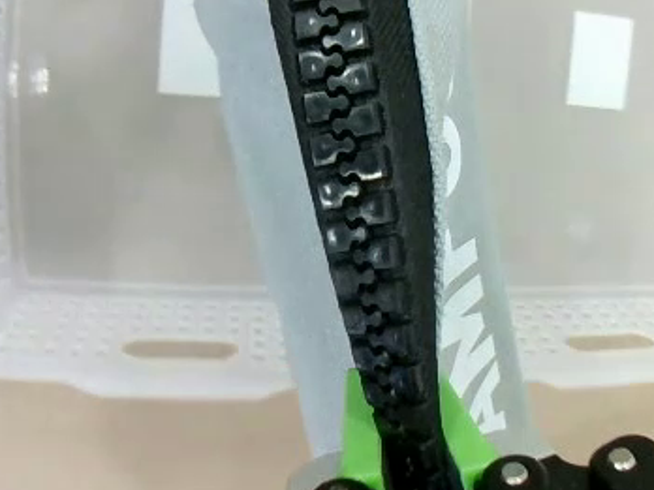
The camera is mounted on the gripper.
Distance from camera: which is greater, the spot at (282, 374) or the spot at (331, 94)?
The spot at (282, 374).
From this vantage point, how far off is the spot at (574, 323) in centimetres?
34.4 cm.
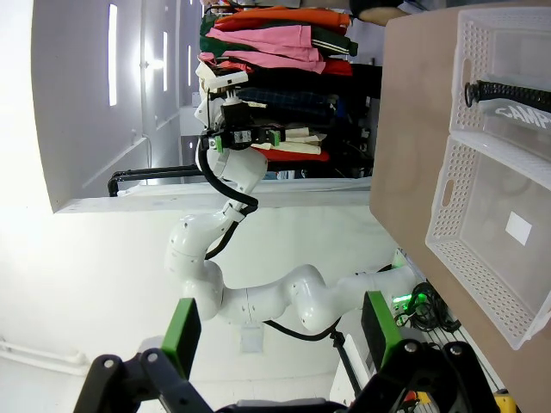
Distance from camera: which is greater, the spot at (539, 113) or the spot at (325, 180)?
The spot at (325, 180).
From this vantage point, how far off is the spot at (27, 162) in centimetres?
147.7 cm.
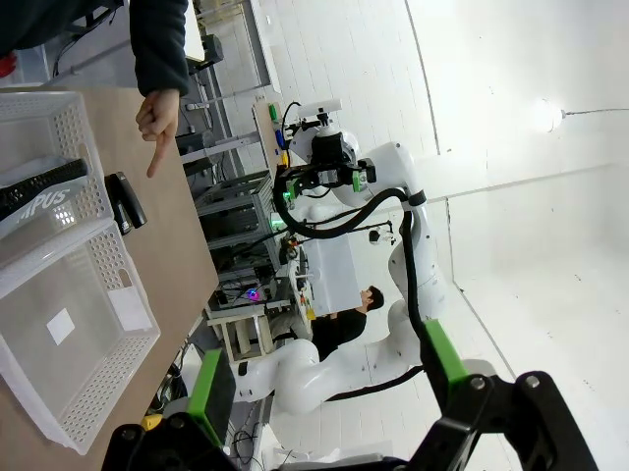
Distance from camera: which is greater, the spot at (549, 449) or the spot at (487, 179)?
The spot at (487, 179).
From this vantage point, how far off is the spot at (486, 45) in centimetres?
304.5 cm.
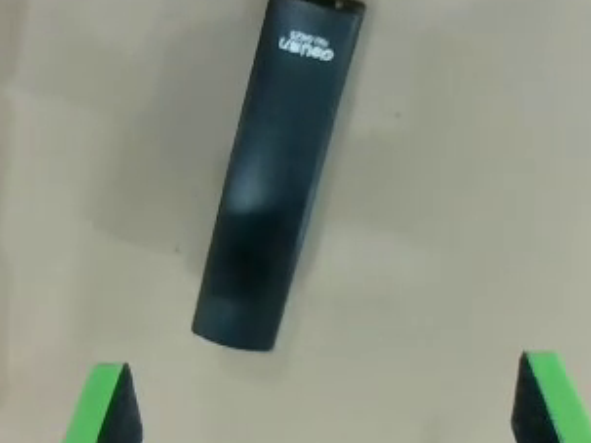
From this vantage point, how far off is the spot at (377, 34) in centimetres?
23.7 cm.
